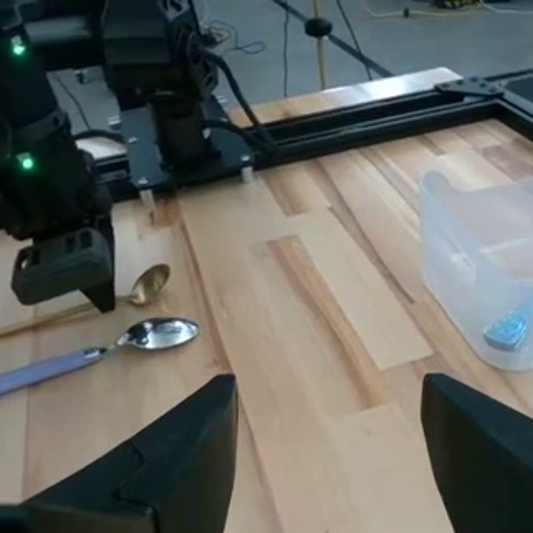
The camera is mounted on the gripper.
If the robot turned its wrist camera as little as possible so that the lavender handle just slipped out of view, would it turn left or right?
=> right
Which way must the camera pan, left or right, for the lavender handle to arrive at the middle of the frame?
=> left
